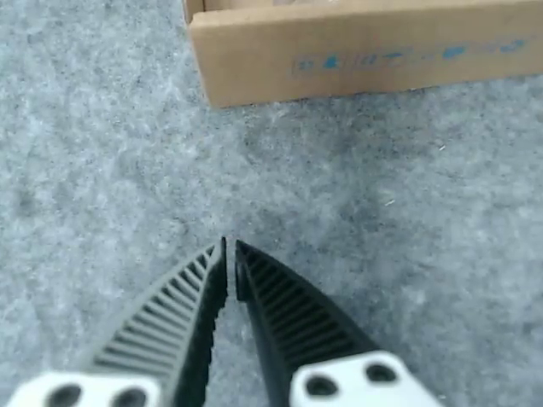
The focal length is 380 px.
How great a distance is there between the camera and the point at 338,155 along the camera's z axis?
0.16 metres

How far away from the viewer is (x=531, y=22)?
142 mm

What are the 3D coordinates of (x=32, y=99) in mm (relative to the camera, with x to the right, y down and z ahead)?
(-108, -47, 174)

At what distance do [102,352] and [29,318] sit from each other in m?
0.10

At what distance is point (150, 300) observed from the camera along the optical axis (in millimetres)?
100

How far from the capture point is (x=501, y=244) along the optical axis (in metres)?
0.15

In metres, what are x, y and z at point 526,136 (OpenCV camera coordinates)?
(0.106, -0.028, 0.161)

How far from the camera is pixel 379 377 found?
76 millimetres

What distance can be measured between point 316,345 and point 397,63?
0.393 ft

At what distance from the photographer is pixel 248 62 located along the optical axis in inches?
5.85

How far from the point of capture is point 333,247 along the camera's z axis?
0.16m

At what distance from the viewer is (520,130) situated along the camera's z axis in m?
0.16

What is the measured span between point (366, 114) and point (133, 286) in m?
0.12

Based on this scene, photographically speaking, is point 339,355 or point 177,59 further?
point 177,59

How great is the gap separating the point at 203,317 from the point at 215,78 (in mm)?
98

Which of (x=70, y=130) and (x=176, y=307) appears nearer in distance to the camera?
(x=176, y=307)

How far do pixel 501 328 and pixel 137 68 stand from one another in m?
0.19

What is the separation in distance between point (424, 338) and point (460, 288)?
2.4cm

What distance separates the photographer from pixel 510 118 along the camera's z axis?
0.537 feet

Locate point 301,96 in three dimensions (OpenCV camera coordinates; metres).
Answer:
(0.013, -0.047, 0.169)
